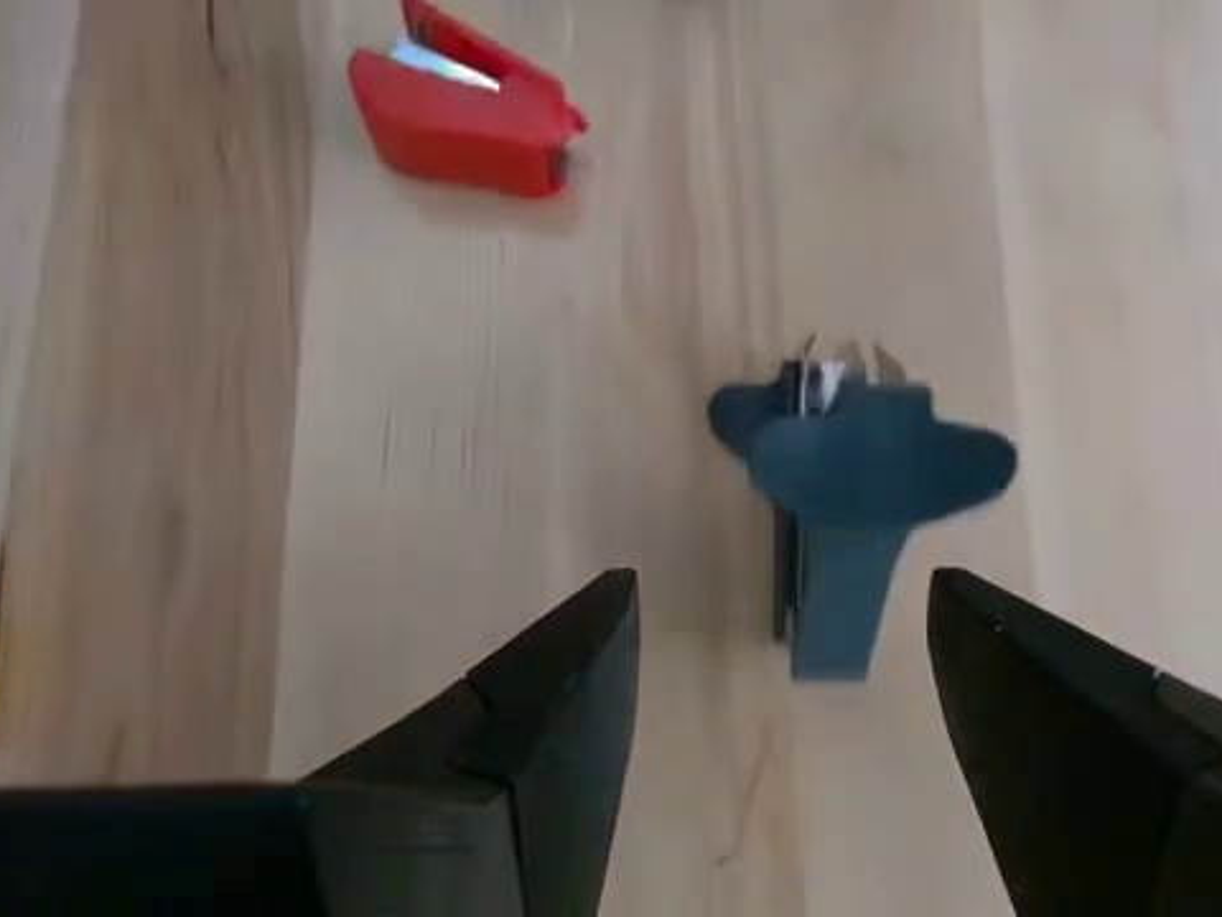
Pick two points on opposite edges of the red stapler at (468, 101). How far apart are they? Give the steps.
Actual size ≈ 2.7 cm
Edges: (424, 177), (500, 48)
Size in pixels = √((500 - 424)² + (177 - 48)²) = 150 px
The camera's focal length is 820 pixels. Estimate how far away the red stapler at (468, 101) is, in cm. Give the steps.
Depth = focal length · actual size / size in pixels = 820 · 2.7 / 150 = 14.8 cm
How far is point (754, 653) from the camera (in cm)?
14.4
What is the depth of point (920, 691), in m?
0.15
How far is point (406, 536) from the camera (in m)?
0.14
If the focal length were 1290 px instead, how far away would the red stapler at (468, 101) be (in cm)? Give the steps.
Depth = focal length · actual size / size in pixels = 1290 · 2.7 / 150 = 23.2 cm
